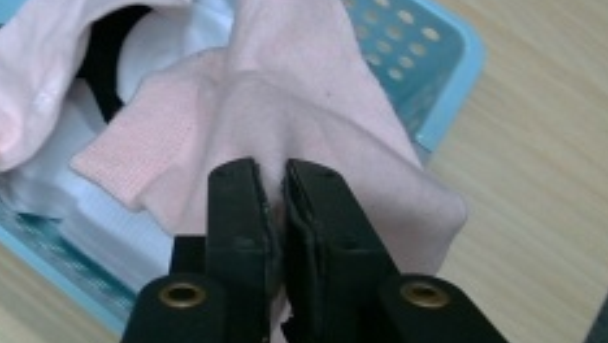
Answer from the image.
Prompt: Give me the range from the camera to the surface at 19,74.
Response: about 0.289 m

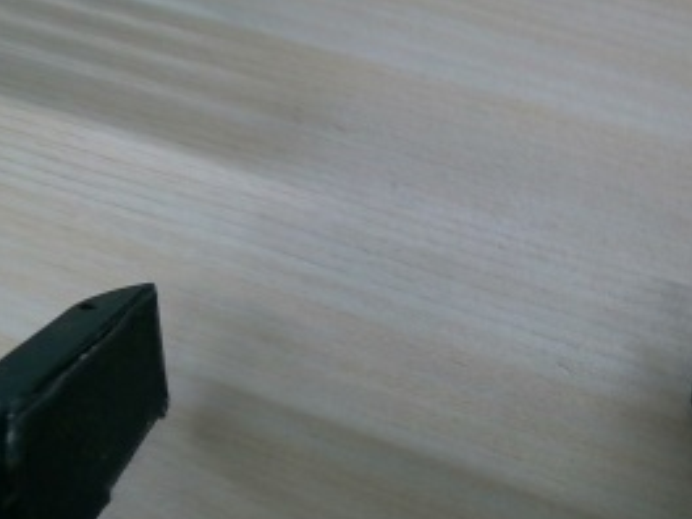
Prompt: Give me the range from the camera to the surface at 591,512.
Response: about 0.092 m

